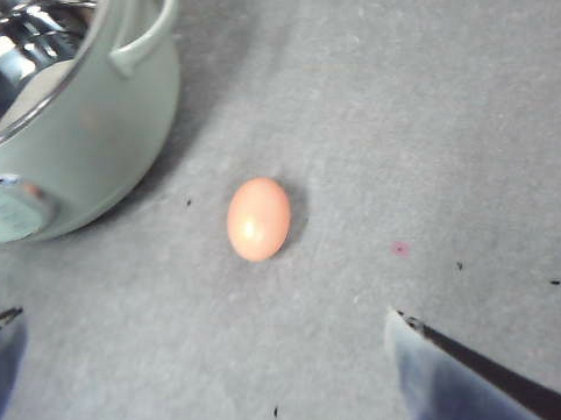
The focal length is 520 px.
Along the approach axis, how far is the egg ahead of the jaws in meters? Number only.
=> 0.205
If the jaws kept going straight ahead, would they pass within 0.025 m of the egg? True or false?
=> False.
